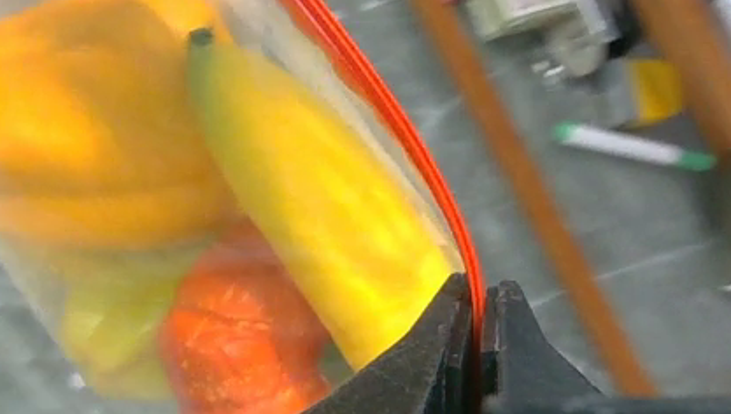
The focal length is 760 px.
am i right that the spot at pixel (535,369) is further from camera than the spot at pixel (667,155)
True or false?
false
What is the direct line distance between the spot at pixel (667,155) and the spot at pixel (535,369)? Roughly is fine.
44 centimeters
What depth does the camera see the spot at pixel (521,20) at? Roughly is fine.
44 centimeters
